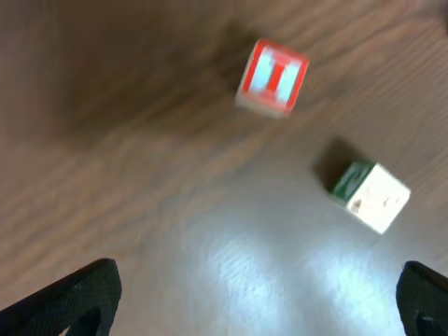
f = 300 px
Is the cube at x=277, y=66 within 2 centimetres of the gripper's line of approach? No.
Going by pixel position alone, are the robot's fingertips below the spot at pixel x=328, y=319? No.
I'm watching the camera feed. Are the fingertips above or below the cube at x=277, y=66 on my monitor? Below.
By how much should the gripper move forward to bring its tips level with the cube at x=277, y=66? 9.7 centimetres.
